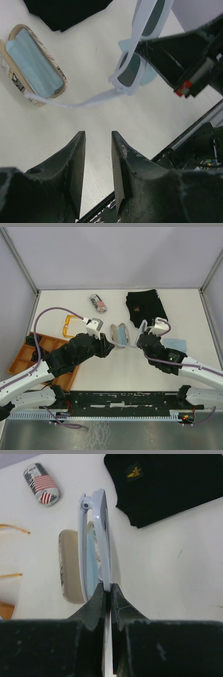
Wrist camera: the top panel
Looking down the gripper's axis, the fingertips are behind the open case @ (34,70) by 22.1 cm.
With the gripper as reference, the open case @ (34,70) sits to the left.
